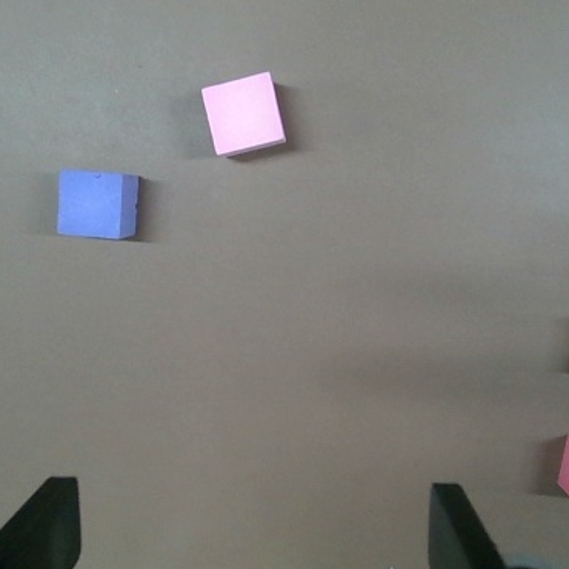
Left or right of the gripper: the pink block @ (242, 106)?
Left

Should the gripper go up or down in the onboard camera view so it's aimed squarely at the pink block @ (242, 106)?
Up

How far ahead, along the approach direction, is the pink block @ (242, 106) from the gripper fingers? No need to be exact. Say it as you would aloud.
Three hundred eighty-two millimetres

